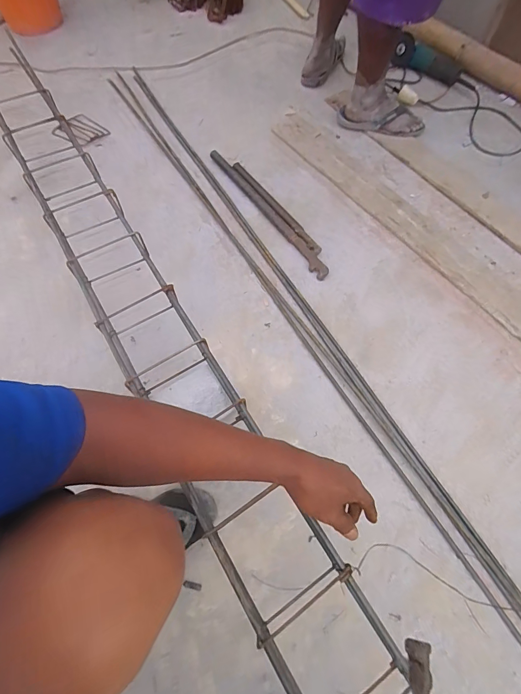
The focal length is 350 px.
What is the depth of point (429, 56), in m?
1.206
